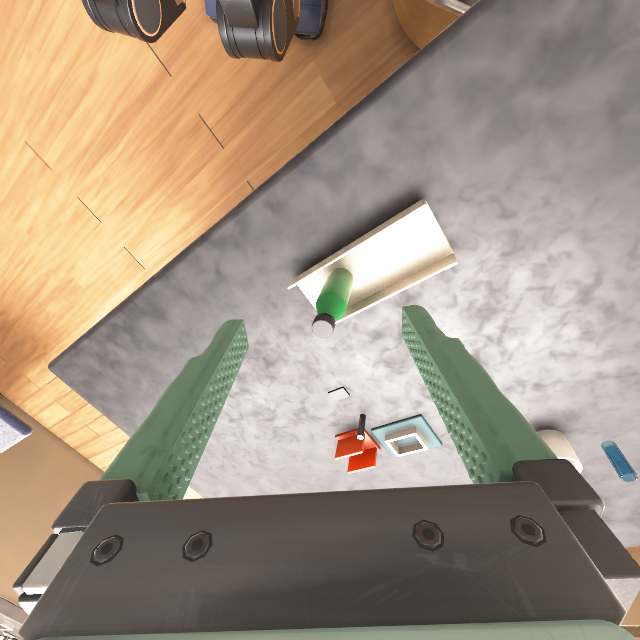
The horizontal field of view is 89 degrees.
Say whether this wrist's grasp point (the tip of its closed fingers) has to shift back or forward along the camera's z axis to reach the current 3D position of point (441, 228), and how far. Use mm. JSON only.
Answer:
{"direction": "forward", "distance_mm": 255}

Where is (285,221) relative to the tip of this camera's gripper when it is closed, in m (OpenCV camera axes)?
(-0.051, -0.145, 0.293)

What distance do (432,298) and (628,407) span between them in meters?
0.36

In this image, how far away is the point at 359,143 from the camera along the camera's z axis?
1.285ft

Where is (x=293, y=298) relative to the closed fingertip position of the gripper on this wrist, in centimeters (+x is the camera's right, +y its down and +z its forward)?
(-4.5, -3.9, 35.8)

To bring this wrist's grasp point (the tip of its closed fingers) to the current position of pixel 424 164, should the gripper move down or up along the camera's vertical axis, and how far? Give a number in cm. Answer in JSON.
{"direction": "up", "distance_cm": 19.1}

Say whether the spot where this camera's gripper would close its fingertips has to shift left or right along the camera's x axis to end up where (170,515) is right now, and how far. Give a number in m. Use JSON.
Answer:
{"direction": "left", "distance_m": 0.028}

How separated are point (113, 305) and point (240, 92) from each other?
1.22 m

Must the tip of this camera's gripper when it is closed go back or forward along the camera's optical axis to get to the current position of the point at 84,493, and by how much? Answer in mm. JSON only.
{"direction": "back", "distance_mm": 96}

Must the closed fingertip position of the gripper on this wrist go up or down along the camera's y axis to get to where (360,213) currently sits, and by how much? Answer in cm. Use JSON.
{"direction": "up", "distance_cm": 14.7}

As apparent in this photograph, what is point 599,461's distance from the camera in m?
0.57

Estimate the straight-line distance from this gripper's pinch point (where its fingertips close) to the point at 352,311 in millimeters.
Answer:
320

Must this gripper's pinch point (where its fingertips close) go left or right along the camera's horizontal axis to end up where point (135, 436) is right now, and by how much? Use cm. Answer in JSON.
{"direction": "left", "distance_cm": 5.4}

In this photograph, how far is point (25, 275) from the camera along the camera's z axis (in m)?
1.70

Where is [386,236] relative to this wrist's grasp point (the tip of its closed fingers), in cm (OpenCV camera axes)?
(8.9, -11.8, 27.2)

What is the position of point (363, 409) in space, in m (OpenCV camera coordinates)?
(0.084, 0.173, 0.624)

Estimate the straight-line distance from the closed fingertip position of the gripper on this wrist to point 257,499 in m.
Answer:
0.11

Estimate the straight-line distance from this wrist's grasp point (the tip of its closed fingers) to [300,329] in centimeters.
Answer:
38.9

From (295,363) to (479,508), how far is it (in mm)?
552

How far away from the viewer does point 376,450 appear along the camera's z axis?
0.66 meters
